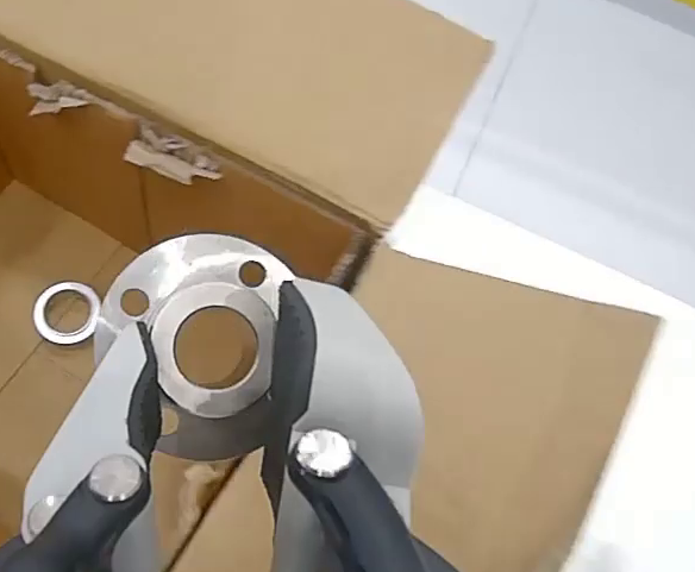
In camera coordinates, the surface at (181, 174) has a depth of 32.3 cm.
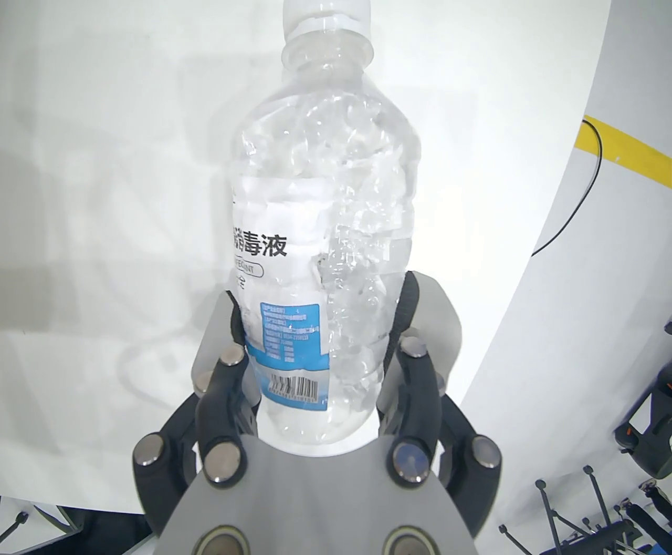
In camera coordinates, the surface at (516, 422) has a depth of 114.2 cm.
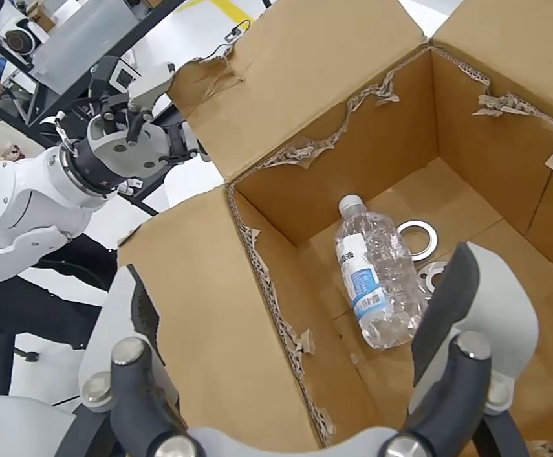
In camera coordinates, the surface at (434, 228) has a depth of 35.0 cm.
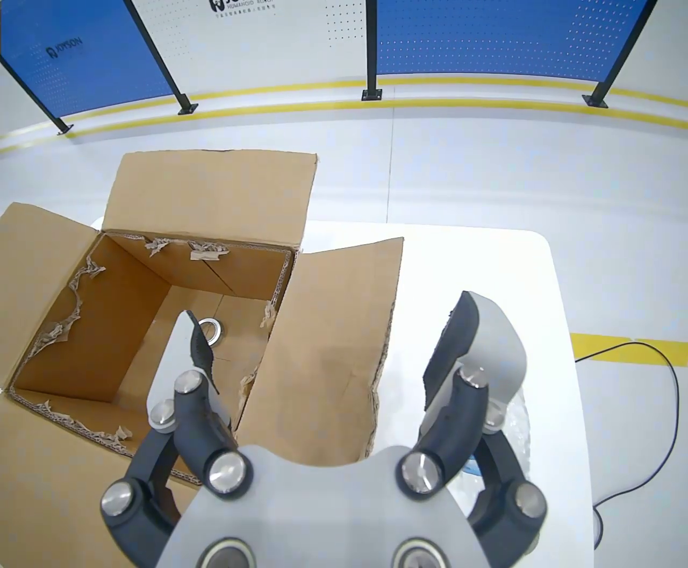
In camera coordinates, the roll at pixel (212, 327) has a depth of 44.3 cm.
